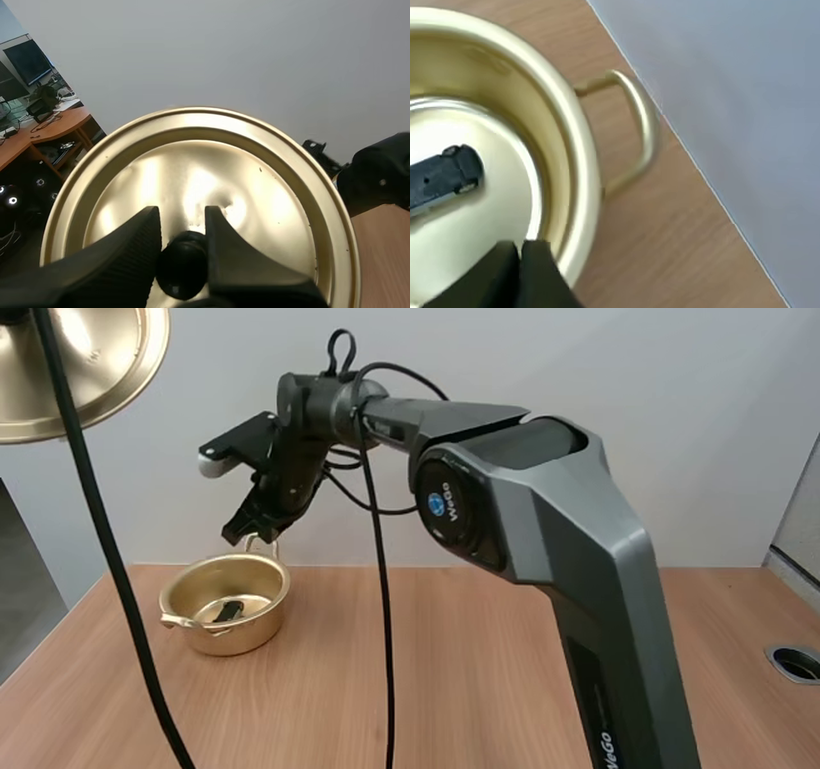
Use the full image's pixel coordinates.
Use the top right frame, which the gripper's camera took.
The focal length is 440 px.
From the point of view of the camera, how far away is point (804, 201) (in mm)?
211

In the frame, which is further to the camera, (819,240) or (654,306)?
(654,306)

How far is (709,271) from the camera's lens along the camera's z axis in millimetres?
270

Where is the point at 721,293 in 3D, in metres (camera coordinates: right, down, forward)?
(0.062, 0.082, 0.268)

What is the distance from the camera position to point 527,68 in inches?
7.86

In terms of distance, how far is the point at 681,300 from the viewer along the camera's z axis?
0.858ft

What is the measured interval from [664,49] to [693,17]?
0.127 feet

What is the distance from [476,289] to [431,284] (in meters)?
0.165

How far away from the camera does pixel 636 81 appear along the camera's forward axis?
0.958ft

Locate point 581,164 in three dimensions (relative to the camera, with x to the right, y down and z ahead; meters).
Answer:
(-0.015, 0.004, 0.193)

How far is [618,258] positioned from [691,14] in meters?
0.141

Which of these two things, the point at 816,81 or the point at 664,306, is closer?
the point at 816,81

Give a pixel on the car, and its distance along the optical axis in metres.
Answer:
(420, 183), 0.231 metres

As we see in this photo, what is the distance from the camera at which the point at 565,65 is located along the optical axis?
0.284 metres

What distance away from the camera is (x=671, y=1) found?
221mm

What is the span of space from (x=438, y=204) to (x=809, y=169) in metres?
0.185

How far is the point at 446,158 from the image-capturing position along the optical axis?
237 mm

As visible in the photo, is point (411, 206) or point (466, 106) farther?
point (466, 106)
